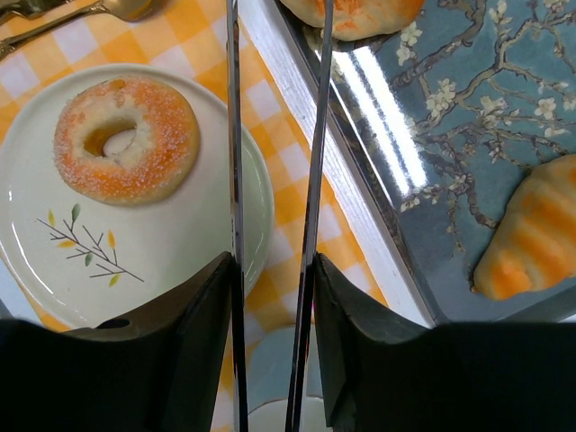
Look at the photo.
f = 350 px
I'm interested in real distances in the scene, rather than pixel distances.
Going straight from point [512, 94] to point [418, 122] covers 70 millimetres.
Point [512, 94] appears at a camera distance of 254 millimetres.
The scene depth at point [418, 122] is 259 millimetres.
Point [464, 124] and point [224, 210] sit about 189 millimetres from each other.
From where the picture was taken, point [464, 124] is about 258 millimetres away.
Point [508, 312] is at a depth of 284 millimetres.
